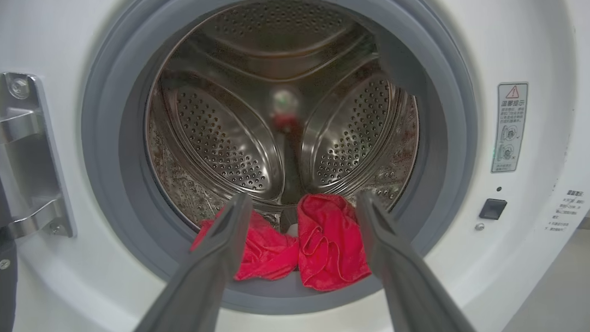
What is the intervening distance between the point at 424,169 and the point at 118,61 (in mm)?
277

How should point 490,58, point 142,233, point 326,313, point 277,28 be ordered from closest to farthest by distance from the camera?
point 490,58 → point 142,233 → point 326,313 → point 277,28

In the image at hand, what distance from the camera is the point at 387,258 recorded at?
0.072 m

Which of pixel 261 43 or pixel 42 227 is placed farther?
pixel 261 43

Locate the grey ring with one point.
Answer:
[111,184]

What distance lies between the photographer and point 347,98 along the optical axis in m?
0.531

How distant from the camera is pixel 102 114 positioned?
19.9 cm

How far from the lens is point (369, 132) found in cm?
54.2

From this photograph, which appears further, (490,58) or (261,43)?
(261,43)

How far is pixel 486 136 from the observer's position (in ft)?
0.732

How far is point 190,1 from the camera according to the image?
17.3 cm

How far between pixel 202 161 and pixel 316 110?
0.285 metres

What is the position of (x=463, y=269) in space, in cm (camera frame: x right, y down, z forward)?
(19.0, 11.6, 28.5)

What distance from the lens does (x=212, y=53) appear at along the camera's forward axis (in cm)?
51.2

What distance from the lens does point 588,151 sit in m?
0.212

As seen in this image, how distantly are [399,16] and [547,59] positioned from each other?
0.126 meters

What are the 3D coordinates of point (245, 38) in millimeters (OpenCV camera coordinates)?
(-89, -232, 493)

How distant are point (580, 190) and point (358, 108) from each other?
36.2 centimetres
